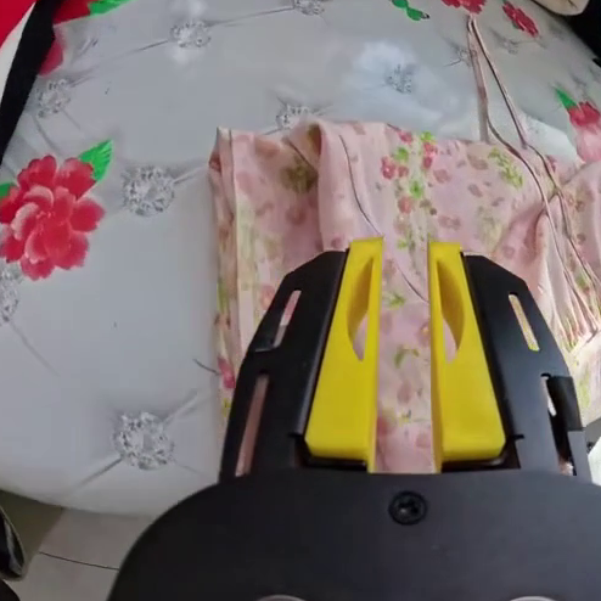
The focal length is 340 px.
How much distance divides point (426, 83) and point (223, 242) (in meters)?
0.24

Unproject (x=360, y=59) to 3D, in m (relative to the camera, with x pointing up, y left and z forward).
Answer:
(0.208, -0.040, 0.248)

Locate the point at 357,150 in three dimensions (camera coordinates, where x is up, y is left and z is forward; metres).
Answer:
(0.097, -0.033, 0.207)

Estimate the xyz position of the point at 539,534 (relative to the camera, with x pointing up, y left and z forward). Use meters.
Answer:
(-0.040, -0.033, 0.039)

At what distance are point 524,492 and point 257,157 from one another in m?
0.20

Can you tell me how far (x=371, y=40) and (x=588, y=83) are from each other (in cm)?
45.4

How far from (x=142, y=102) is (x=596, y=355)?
0.45 metres

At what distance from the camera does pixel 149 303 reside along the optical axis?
0.19 meters

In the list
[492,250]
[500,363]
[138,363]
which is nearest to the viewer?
[500,363]

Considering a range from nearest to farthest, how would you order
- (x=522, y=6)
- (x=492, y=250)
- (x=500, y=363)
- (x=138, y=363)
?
(x=500, y=363)
(x=138, y=363)
(x=492, y=250)
(x=522, y=6)

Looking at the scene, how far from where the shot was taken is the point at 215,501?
58 mm

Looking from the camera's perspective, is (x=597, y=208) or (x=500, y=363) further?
(x=597, y=208)

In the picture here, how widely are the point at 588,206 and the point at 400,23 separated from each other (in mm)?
304

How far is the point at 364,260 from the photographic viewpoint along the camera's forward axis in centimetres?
10.7

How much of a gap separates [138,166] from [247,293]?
0.11 m

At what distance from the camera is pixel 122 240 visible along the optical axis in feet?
0.63

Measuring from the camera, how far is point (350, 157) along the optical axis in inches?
8.03

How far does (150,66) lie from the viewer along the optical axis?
20.7 cm

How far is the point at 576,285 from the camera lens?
0.857 ft

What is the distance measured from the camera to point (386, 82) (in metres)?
0.25

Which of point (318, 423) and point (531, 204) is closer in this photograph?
point (318, 423)

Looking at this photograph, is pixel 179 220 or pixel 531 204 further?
pixel 531 204

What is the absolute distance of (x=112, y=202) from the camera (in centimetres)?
19.4
